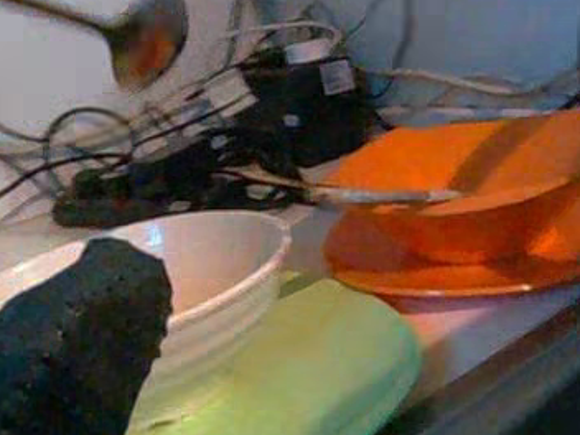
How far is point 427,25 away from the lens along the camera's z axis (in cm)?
63.1

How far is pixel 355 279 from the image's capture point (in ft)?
1.24

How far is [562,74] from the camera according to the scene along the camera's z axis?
1.690 ft

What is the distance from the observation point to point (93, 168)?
709 millimetres

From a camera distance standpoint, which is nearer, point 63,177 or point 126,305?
point 126,305

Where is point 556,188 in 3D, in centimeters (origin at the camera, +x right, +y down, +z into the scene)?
(13.1, -1.4, 31.5)

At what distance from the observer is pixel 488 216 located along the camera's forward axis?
33.5 cm

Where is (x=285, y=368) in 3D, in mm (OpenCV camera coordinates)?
(-2, 71, 310)

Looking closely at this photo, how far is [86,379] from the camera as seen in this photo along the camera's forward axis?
7.7cm

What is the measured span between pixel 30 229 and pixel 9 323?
2.260 ft

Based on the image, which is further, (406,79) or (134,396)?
(406,79)

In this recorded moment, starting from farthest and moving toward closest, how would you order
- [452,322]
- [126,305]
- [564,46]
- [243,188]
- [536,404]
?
[243,188] → [564,46] → [452,322] → [536,404] → [126,305]

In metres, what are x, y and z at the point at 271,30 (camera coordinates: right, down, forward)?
(-0.023, -0.239, 0.849)

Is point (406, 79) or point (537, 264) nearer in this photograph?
point (537, 264)

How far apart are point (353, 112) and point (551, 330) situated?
45.4 centimetres

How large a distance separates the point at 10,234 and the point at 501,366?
22.95 inches

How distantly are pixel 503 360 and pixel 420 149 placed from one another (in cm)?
21.9

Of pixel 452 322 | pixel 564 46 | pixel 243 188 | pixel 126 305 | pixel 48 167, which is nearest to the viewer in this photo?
pixel 126 305

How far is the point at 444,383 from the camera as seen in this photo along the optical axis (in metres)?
0.28

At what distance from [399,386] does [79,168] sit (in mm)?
595

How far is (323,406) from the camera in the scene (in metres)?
0.27

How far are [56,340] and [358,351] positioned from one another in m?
0.24

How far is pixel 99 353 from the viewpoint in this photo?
8.0 cm
